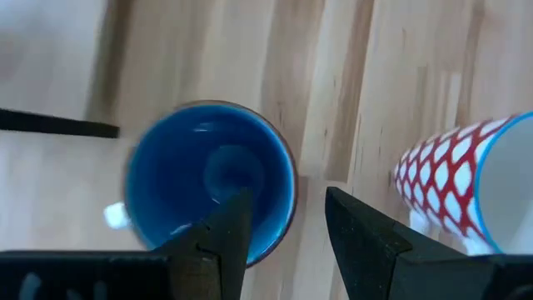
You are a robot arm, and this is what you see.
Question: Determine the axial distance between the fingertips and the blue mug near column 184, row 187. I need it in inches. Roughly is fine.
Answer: 2 inches.

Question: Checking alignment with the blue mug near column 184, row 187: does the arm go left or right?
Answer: The answer is left.

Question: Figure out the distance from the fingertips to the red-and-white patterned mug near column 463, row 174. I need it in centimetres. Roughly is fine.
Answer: That's about 10 centimetres.

